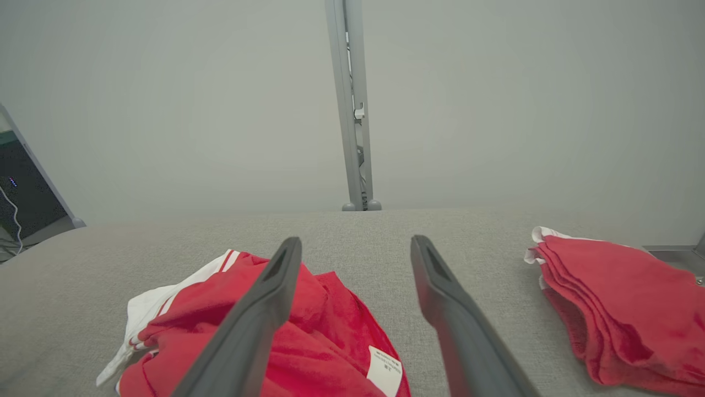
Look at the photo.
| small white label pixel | column 386, row 369 |
